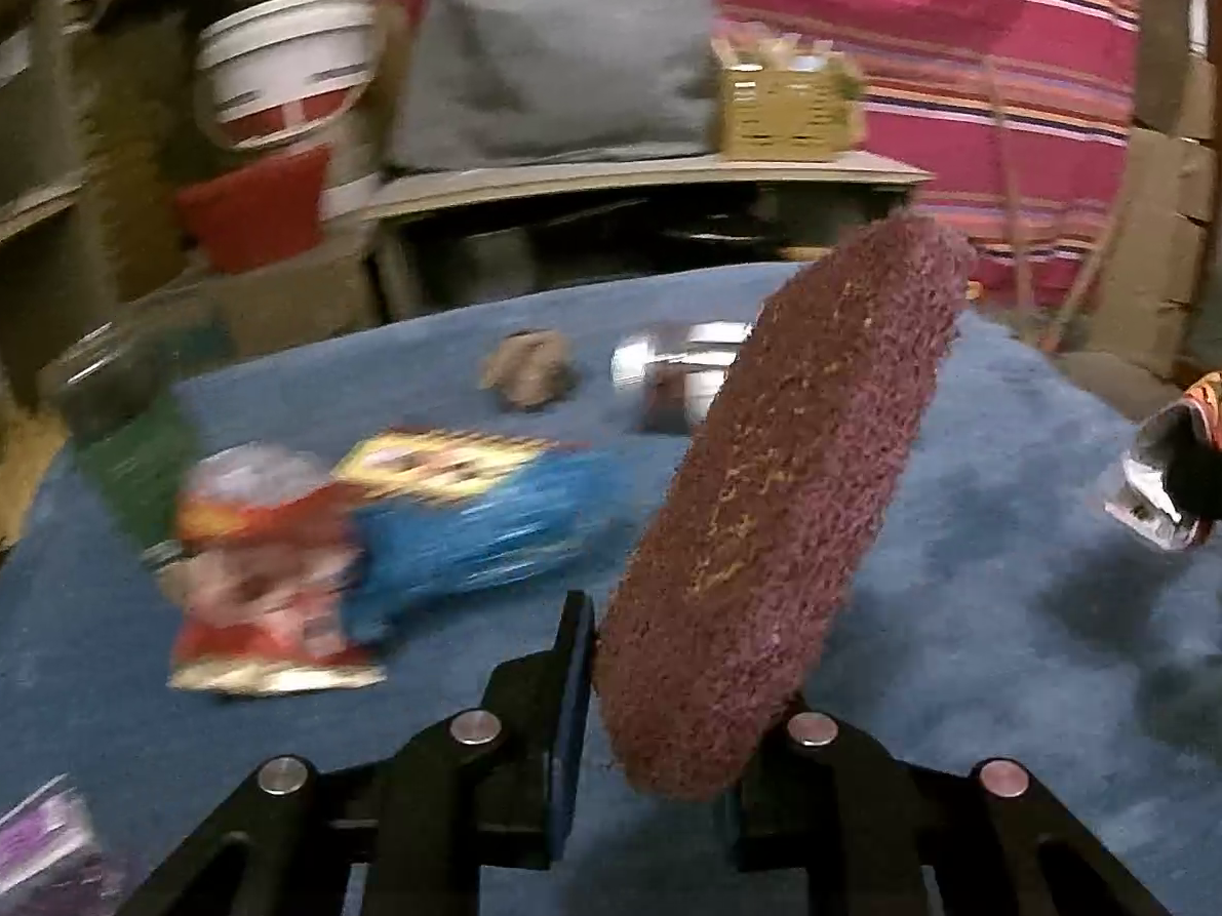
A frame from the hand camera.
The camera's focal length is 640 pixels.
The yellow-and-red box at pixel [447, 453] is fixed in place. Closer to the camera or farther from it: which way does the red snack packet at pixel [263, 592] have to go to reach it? farther
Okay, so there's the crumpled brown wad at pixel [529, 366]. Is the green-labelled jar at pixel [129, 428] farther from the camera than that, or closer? closer
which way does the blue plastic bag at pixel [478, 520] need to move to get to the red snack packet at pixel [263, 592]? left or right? left
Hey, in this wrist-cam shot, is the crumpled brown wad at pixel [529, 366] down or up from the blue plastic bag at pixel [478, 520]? up
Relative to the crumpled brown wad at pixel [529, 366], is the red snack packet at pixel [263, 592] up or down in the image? down
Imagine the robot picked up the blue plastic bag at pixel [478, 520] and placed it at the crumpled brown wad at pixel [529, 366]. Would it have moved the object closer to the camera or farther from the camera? farther
